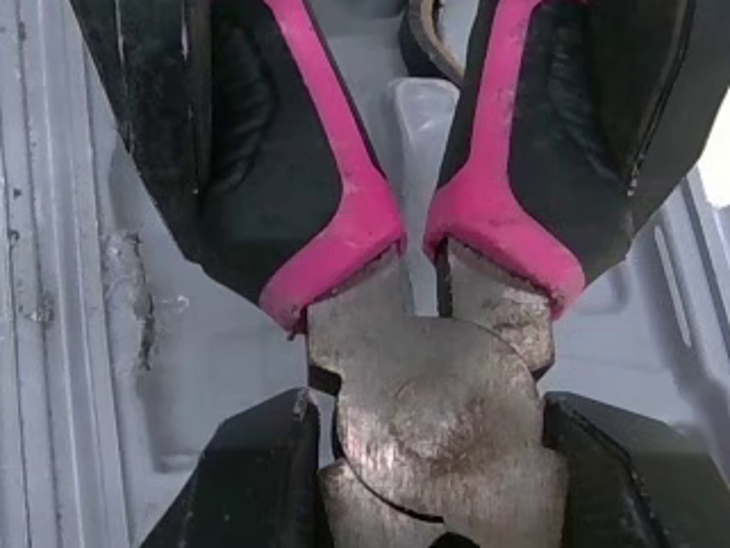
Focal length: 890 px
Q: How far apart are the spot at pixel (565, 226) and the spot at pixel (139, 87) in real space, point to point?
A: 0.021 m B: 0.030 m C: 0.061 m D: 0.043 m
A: D: 0.043 m
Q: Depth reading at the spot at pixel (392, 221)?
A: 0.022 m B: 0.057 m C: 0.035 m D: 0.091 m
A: D: 0.091 m
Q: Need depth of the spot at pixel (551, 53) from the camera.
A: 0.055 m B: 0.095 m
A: B: 0.095 m
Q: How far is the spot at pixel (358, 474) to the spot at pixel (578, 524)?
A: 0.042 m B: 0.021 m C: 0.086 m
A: B: 0.021 m
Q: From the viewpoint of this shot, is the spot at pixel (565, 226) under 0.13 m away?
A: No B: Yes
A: B: Yes
